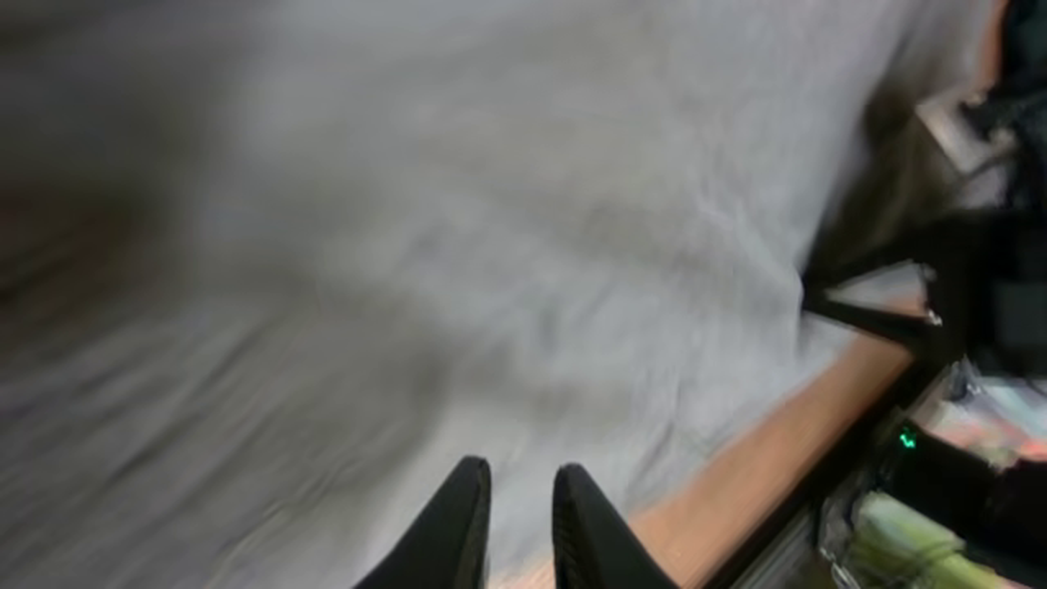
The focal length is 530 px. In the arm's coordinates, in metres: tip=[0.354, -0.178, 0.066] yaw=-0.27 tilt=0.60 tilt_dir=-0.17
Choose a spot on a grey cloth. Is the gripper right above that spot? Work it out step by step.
Grey cloth: pixel (409, 229)
Going straight down, the gripper lands at: (371, 323)
Offset right in the image ≈ 0.014 m
Offset up in the image ≈ 0.026 m
Image right, in the arm's axes = (cos(yaw), sin(yaw)) = (cos(-0.27), sin(-0.27)) = (0.964, -0.267)
Image up, in the arm's axes = (-sin(yaw), cos(yaw)) = (0.267, 0.964)
Move = offset right * image right + offset up * image up = 0.014 * (0.964, -0.267) + 0.026 * (0.267, 0.964) = (0.020, 0.021) m
New position = tip + move = (0.354, -0.178) + (0.020, 0.021) = (0.374, -0.157) m
Length of the move = sqrt(0.020^2 + 0.021^2) = 0.029 m
Lined up (within 0.02 m)? 0.029 >= 0.02, so no
